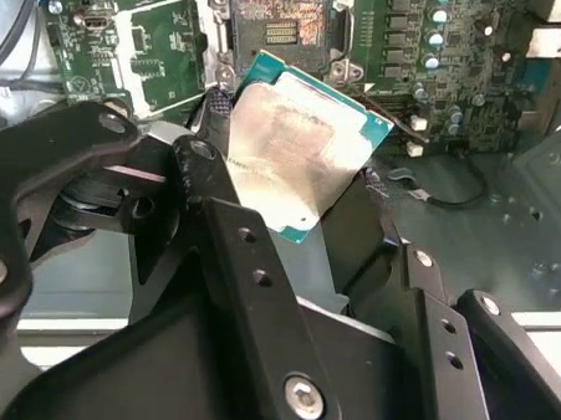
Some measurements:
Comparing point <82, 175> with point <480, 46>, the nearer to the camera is point <82, 175>.
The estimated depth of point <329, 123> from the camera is 138 mm.
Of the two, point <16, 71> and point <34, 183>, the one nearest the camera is point <34, 183>.
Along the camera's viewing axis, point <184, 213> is 95 mm out.
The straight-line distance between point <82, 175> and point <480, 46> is 279 mm.
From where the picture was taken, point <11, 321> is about 60 mm away.
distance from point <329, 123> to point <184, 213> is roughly 59 mm
